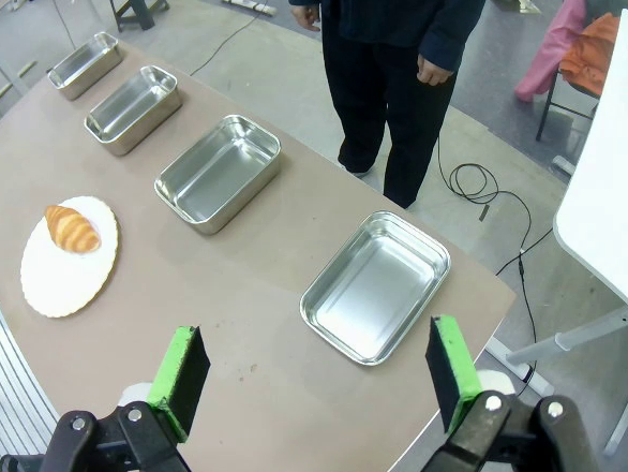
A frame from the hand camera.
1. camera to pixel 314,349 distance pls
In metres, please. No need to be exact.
The depth is 0.49 m.
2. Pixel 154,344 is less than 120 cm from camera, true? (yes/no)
yes
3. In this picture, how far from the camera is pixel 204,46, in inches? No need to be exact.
85 in, roughly.
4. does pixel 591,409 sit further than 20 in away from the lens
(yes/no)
yes
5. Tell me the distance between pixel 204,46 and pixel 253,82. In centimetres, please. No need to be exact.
Best guess: 53 cm.
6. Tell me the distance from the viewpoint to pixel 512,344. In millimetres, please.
Pixel 512,344 sits about 1300 mm away.
